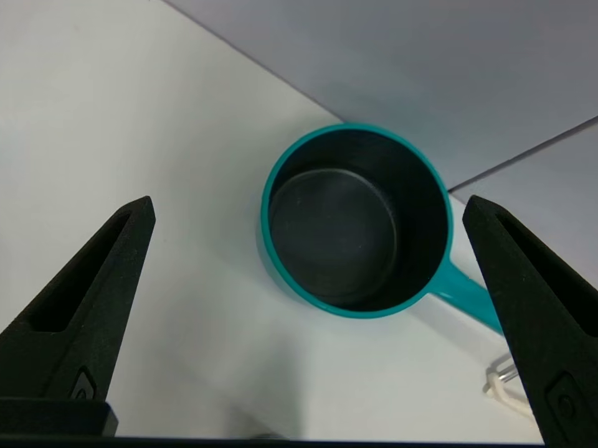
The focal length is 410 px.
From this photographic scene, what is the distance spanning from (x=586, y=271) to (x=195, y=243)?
0.930 feet

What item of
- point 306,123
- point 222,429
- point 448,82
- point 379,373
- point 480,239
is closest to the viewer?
point 480,239

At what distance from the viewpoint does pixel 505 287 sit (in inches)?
3.90

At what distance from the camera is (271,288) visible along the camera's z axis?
28.1 centimetres

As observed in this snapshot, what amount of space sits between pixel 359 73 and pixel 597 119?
13.1 centimetres

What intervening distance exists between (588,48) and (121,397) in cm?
30.1

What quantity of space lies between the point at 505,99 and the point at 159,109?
0.225m

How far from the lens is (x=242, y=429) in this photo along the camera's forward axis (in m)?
0.256

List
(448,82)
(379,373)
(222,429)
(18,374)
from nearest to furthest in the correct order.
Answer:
1. (18,374)
2. (448,82)
3. (222,429)
4. (379,373)

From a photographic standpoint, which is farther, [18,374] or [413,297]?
[413,297]

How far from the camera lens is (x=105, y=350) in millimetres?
82

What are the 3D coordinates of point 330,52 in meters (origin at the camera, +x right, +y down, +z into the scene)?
(0.020, -0.111, 0.263)

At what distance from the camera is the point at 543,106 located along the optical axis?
0.682ft

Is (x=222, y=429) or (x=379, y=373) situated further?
(x=379, y=373)

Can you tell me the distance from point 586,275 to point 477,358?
0.103 m

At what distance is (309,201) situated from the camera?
29.6cm

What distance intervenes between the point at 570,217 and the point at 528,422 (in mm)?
150

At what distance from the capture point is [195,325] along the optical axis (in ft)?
0.867

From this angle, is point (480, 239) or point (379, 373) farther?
point (379, 373)

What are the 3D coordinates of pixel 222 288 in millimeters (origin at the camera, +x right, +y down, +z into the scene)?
(-53, 44, 273)

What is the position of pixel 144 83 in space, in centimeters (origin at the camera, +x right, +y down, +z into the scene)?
(-11.6, -10.5, 29.6)

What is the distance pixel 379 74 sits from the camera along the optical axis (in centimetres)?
25.5

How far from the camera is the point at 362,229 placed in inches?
11.76
